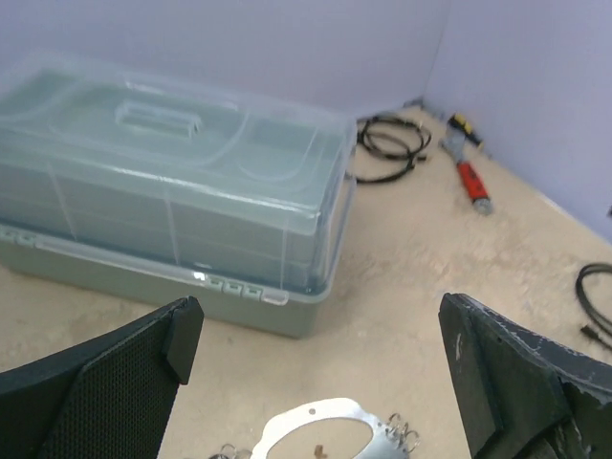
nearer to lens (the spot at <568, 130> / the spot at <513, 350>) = spot at <513, 350>
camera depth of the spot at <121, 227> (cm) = 41.8
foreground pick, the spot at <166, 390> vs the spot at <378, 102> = spot at <166, 390>
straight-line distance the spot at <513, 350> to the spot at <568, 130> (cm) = 79.2
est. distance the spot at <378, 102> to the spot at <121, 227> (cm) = 67.1
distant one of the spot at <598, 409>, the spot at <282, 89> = spot at <282, 89>
